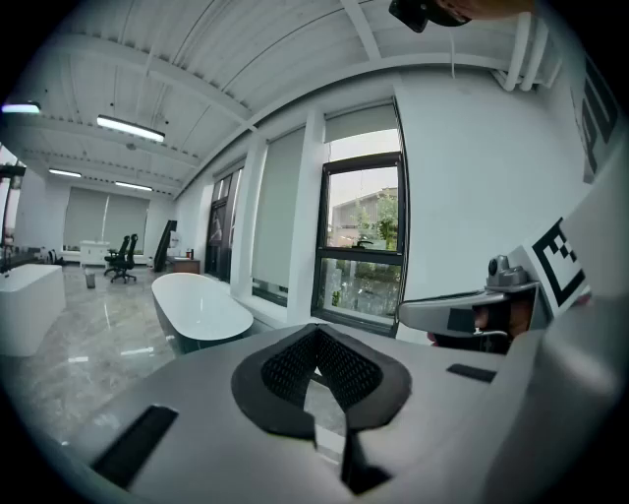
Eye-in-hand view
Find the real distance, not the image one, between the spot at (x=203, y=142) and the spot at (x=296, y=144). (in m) 2.112 meters
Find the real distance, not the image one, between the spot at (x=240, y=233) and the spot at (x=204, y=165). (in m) 2.434 meters
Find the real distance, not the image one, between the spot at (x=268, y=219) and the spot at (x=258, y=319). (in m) 1.179 meters
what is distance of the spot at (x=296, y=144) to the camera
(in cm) 163.5 centimeters
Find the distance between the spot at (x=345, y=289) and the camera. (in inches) 57.3 inches
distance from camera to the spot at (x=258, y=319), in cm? 145.7 centimeters
